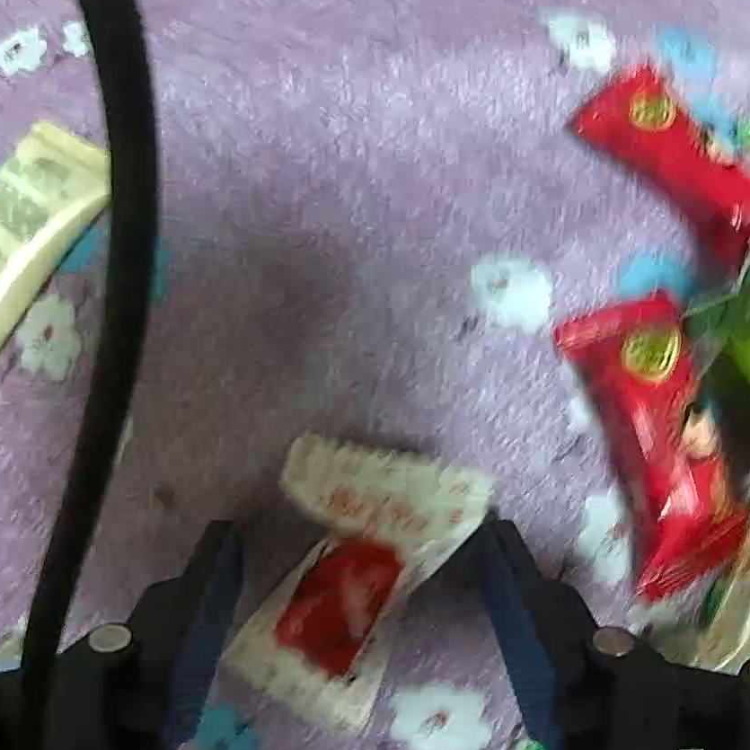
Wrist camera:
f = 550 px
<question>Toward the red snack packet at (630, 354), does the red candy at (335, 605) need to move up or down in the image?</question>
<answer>Up</answer>
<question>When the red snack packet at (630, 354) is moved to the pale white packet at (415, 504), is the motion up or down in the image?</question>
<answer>Down</answer>
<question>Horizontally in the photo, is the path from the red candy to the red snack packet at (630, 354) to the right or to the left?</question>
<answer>Right</answer>
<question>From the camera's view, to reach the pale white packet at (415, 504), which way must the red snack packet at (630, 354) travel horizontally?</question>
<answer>Left</answer>
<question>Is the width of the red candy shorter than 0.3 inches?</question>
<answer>No</answer>
